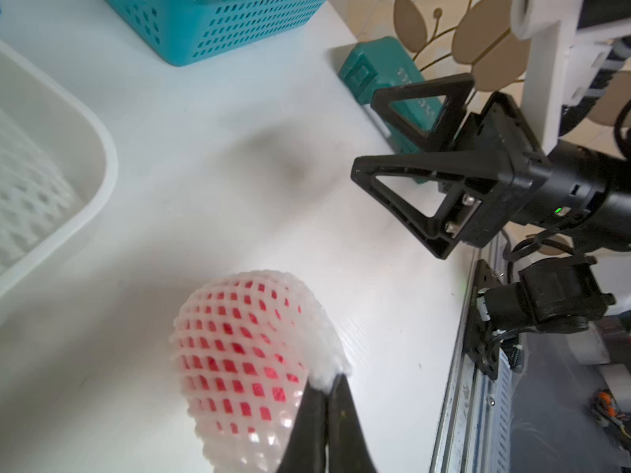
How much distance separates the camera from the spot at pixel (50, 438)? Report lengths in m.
0.145 m.
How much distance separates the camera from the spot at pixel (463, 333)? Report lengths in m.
0.383 m.
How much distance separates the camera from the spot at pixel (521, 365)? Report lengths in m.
0.431 m.
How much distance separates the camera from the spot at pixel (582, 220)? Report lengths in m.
0.174 m.
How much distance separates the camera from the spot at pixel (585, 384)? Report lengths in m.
0.553 m.
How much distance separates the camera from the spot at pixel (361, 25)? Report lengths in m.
0.586 m.
